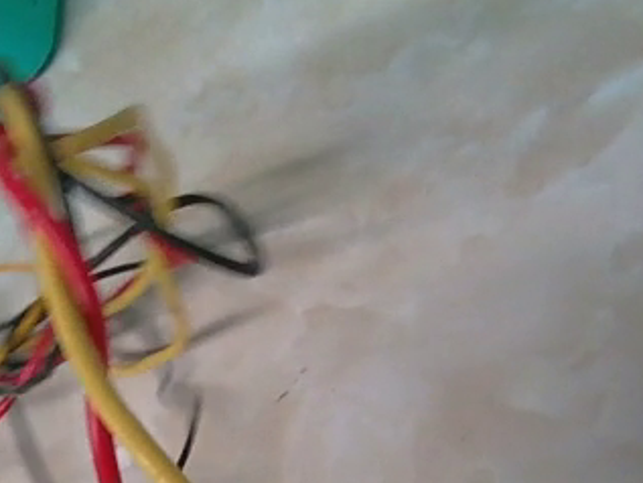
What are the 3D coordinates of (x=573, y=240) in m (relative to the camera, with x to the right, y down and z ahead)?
(0.052, 0.000, 0.174)

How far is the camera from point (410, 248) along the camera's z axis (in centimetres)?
19.1

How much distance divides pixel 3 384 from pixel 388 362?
12.7 cm

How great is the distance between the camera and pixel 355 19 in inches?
8.88

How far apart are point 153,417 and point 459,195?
0.10m

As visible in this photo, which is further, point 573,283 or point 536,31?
point 536,31

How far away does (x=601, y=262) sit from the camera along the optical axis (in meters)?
0.17

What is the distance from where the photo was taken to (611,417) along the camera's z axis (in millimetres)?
157

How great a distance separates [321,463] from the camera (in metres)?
0.18

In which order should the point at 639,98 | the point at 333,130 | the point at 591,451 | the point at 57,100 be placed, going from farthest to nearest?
the point at 57,100 > the point at 333,130 > the point at 639,98 > the point at 591,451

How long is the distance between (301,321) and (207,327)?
0.096ft

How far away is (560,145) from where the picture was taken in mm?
183

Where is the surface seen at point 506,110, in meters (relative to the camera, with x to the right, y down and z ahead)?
(0.042, -0.029, 0.193)

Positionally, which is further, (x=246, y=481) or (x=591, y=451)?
(x=246, y=481)

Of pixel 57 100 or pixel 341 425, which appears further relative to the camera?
pixel 57 100

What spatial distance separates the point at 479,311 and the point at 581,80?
0.184ft

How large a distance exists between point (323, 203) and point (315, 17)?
5.9 centimetres

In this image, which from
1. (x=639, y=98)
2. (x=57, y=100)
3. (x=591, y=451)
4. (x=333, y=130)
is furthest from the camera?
(x=57, y=100)

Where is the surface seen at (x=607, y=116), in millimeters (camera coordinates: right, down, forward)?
(61, -26, 180)

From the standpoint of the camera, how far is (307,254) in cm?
20.5

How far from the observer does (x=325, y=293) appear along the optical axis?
0.20 meters

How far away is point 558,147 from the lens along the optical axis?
0.601 ft
